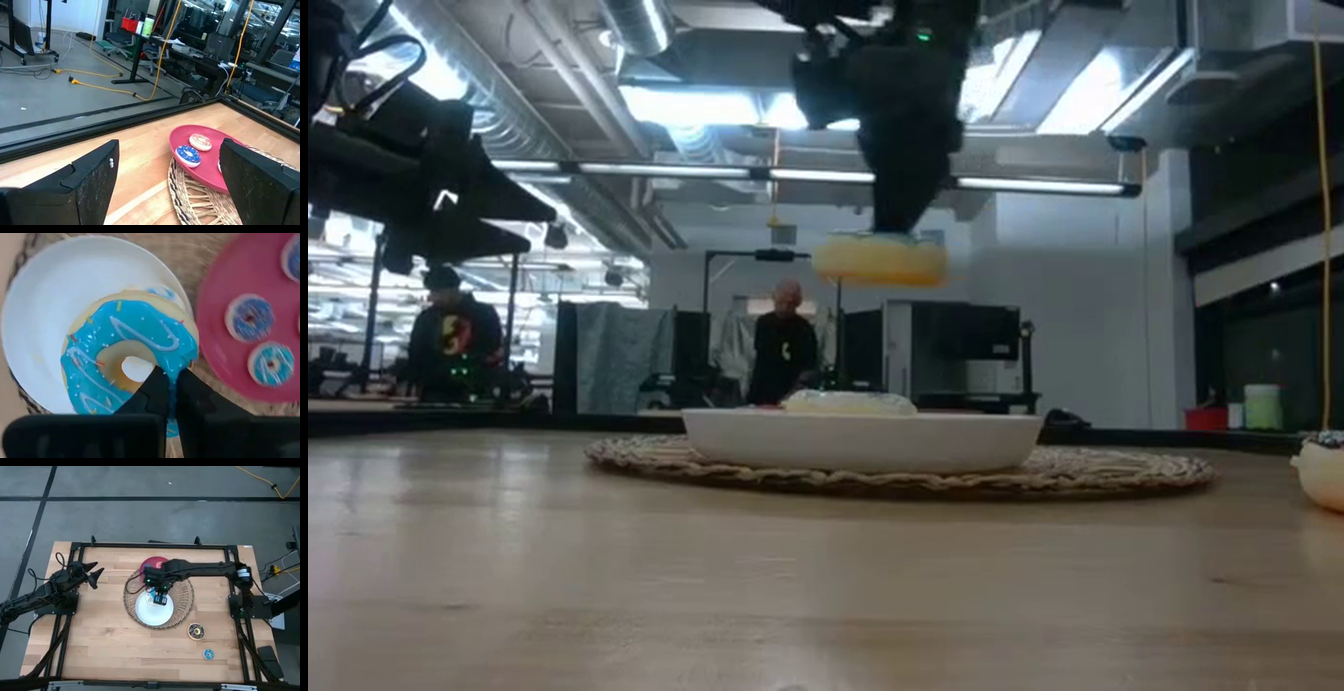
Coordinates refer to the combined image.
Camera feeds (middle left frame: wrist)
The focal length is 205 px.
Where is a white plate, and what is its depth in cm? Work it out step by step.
Position in the image: (42, 314)
Endpoints: (10, 369), (152, 254)
Span in the image = sqrt((152 - 10)^2 + (369 - 254)^2) = 183 px
True span ≈ 18.6 cm
Depth = focal length * true span / span in the image = 205 * 18.6 / 183 = 20.8 cm
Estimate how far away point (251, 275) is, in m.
0.222
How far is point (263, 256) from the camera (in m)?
0.218
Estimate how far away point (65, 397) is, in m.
0.227
